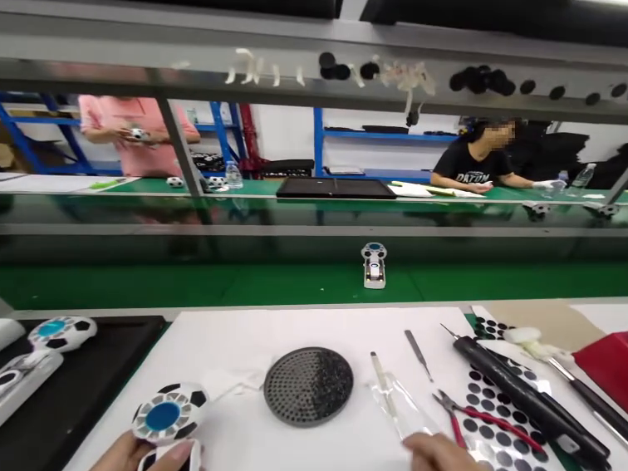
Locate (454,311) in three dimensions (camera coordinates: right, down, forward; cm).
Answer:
(27.1, 19.5, 46.2)

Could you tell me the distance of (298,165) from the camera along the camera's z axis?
307.3cm

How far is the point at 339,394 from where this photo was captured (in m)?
0.323

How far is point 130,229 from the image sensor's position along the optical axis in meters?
1.517

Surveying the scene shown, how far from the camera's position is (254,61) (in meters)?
0.273

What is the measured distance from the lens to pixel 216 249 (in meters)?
1.560

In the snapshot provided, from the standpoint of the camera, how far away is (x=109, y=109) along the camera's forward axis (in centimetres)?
131.4

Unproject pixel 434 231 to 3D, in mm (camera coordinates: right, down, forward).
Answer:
(609, -26, 1238)

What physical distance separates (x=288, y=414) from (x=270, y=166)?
3.324m

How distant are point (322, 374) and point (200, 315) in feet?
0.876

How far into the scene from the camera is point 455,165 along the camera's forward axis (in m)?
1.403

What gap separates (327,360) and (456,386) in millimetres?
188

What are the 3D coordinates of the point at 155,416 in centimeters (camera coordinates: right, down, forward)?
(-15.1, 23.2, 26.8)

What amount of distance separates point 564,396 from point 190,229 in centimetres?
161.2

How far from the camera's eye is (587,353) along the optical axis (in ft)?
1.099

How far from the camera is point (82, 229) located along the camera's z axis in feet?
4.949
